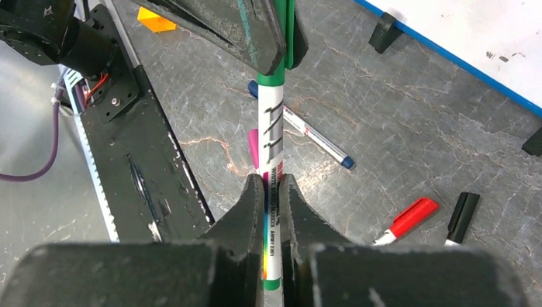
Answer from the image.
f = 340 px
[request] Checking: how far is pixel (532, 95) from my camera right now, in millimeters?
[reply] ~234 mm
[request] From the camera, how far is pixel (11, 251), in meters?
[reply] ~0.474 m
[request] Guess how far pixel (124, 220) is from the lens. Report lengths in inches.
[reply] ~15.6 in
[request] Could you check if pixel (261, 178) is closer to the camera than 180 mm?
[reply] Yep
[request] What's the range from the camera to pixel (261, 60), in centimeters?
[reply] ~12.0 cm
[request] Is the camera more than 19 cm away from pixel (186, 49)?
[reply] Yep
